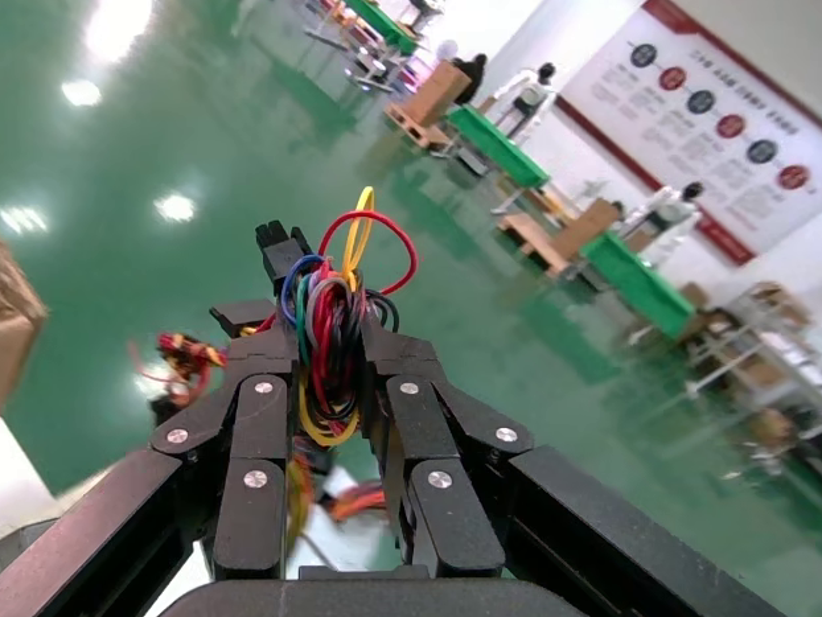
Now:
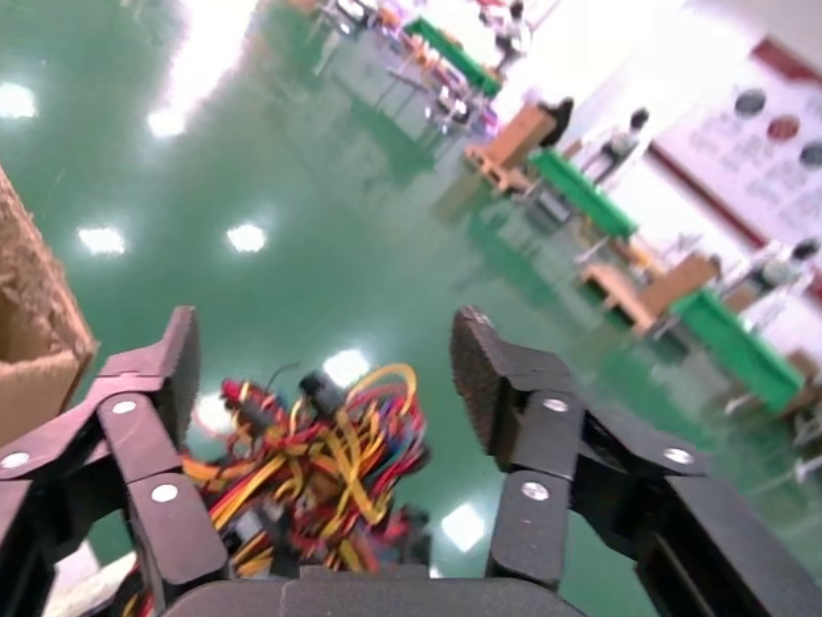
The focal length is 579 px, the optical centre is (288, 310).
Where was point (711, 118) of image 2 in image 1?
[610, 70]
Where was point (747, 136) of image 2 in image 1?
[641, 87]
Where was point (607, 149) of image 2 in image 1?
[518, 104]
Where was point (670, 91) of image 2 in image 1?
[574, 45]
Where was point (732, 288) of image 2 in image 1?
[633, 230]
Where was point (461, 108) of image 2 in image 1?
[380, 67]
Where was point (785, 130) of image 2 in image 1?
[674, 80]
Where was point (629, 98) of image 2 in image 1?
[537, 52]
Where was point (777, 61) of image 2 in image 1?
[664, 15]
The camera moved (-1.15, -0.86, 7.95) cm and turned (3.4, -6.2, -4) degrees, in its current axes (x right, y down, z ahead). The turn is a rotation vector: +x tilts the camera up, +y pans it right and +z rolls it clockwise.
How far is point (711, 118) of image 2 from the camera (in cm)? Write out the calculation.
Same point in image 1: (610, 70)
Lens distortion: small
Corrected for the turn = (610, 70) rotated by (-3.4, 6.2, 4) degrees = (705, 120)
Parallax in x = 705 - 711 = -6 px, too small to triangulate
Depth by eye ~ 549.9 cm
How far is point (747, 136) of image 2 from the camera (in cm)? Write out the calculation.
Same point in image 1: (641, 87)
Lens distortion: small
Corrected for the turn = (641, 87) rotated by (-3.4, 6.2, 4) degrees = (740, 139)
Parallax in x = 740 - 747 = -7 px, too small to triangulate
Depth by eye ~ 536.6 cm
